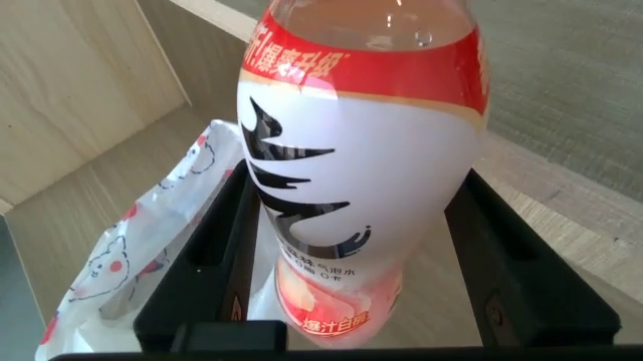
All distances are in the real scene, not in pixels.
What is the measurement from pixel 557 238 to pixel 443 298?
15.3cm

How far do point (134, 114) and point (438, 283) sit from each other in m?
0.574

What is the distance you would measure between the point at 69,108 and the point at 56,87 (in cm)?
3.6

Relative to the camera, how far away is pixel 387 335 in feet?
1.250

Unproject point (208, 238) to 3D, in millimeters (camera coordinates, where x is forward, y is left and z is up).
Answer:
(93, 31, -16)

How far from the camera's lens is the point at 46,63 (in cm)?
47.2

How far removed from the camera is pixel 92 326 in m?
0.344

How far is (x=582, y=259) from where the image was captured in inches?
15.28

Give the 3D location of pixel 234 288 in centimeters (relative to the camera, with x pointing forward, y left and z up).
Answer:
(8.4, 2.2, -2.8)

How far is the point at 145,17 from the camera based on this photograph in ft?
1.707

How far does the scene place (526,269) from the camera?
0.080 m

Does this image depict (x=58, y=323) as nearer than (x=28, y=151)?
Yes

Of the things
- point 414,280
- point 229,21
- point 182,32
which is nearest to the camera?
point 229,21

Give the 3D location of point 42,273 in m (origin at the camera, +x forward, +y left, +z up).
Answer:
(0.446, 0.374, -0.126)

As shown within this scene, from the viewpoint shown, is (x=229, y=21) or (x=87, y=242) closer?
(x=229, y=21)

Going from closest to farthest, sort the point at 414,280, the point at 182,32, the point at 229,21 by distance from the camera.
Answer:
the point at 229,21
the point at 414,280
the point at 182,32

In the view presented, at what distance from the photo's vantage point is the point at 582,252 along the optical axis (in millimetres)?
382

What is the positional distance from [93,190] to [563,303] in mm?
619

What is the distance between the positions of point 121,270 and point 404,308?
0.342 m

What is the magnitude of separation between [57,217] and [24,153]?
0.110 meters

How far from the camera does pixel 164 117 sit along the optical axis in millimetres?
630

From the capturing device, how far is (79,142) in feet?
1.814
